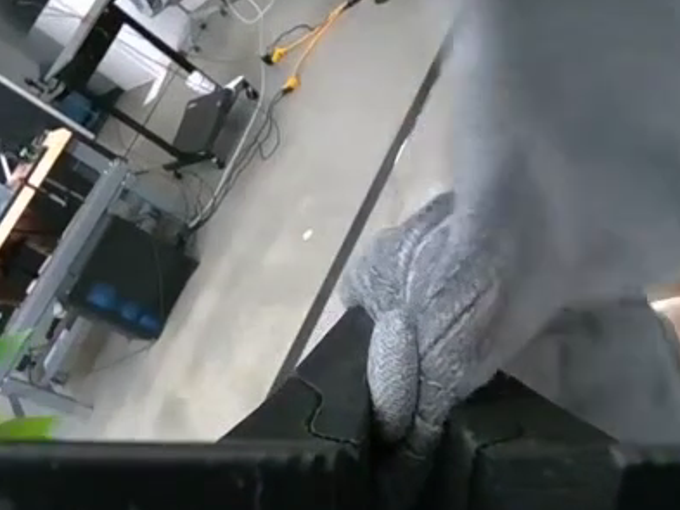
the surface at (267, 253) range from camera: 2.46 m
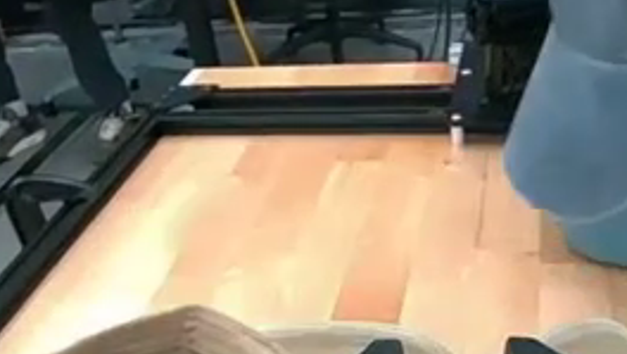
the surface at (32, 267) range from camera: 0.62 m
